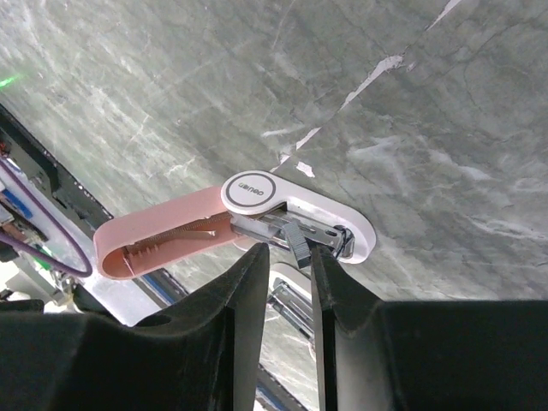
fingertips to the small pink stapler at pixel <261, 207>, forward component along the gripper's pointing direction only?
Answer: 17 millimeters
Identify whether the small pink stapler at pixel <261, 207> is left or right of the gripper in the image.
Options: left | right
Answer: left
